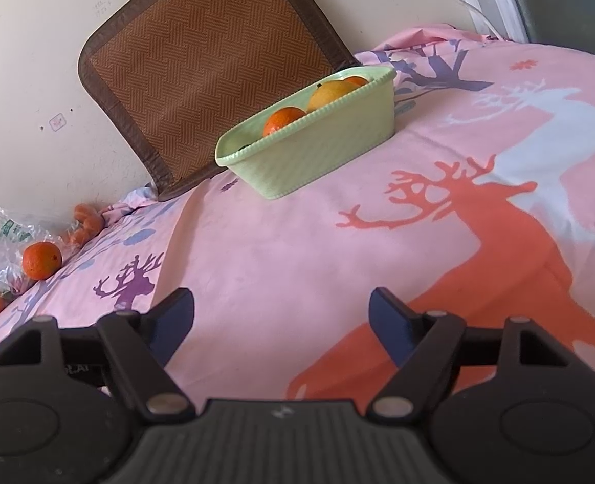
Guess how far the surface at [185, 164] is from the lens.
61.1 cm

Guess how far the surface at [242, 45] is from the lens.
52.8 cm

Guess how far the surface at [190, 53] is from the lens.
53.0 cm

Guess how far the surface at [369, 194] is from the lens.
25.3 cm

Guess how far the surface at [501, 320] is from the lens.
13.5 cm

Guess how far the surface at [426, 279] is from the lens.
17.1 cm

